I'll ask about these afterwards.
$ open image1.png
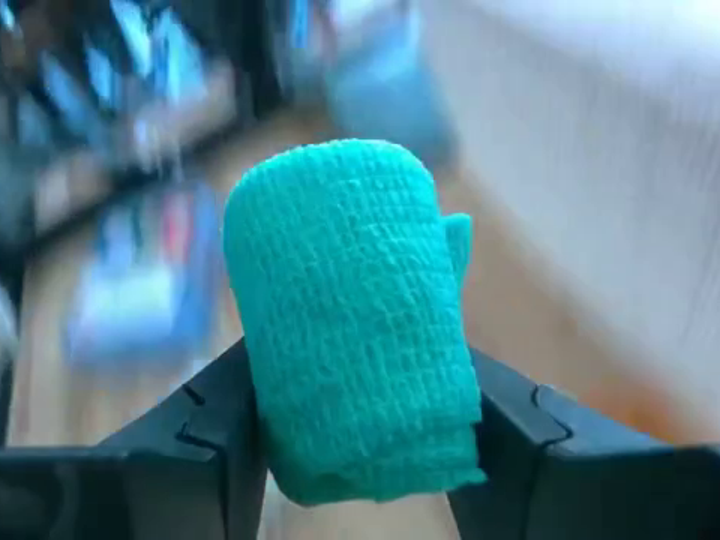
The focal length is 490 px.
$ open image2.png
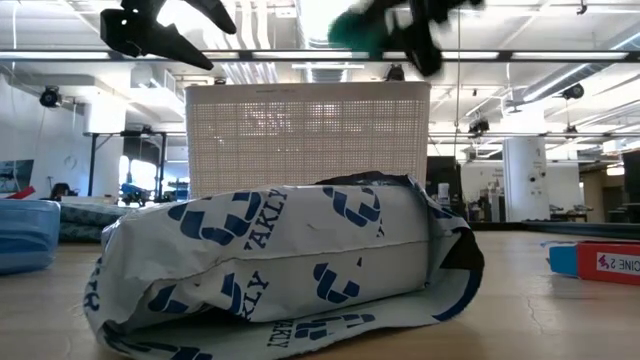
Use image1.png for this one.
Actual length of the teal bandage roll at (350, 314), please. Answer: Around 5.4 centimetres
